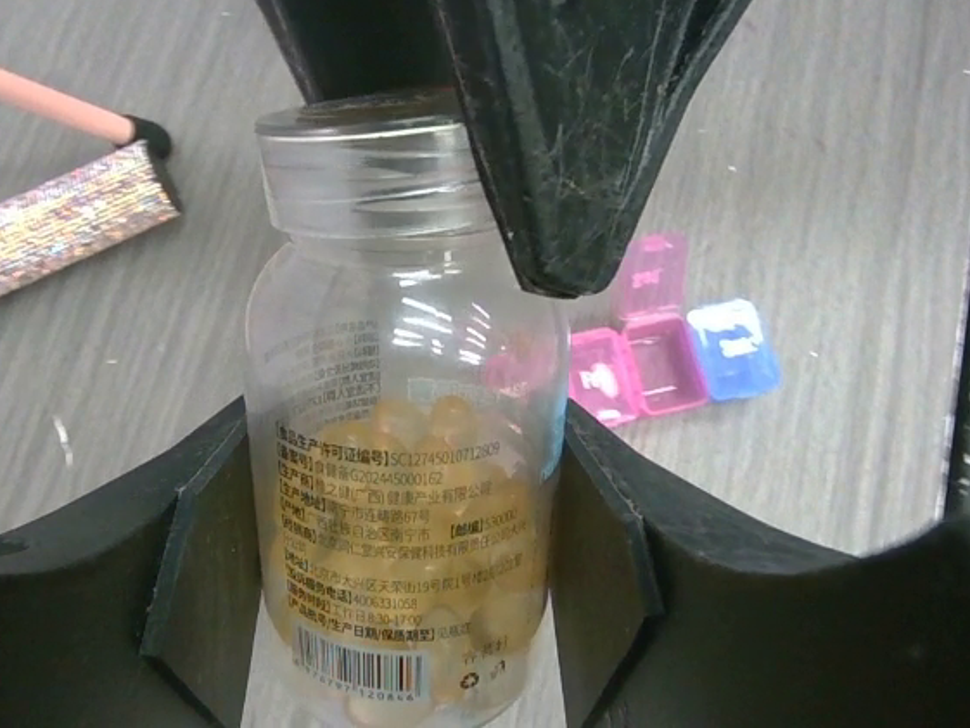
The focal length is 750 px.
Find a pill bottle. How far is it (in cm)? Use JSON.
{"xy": [408, 355], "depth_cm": 9.5}
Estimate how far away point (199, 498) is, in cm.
9.2
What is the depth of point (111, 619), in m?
0.07
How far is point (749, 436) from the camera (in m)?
0.32
